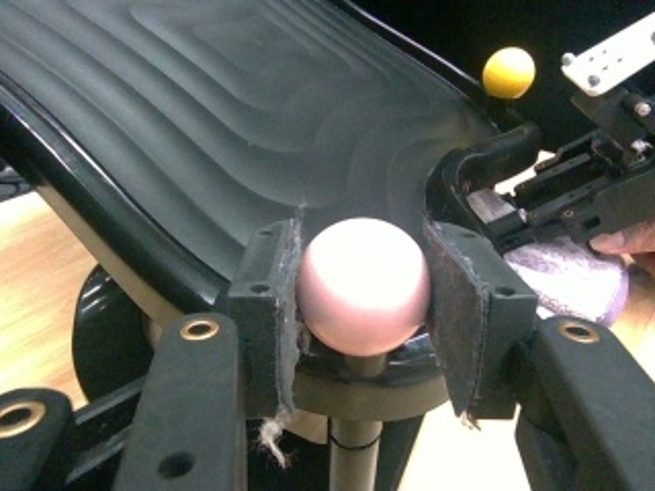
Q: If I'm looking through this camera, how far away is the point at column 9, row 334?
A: approximately 265 mm
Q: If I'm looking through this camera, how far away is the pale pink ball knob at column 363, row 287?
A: approximately 90 mm
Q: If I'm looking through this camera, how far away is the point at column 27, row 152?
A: approximately 133 mm
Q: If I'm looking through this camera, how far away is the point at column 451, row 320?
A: approximately 87 mm
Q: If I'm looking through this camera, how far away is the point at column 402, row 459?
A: approximately 203 mm
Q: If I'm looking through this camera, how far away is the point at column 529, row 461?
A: approximately 68 mm
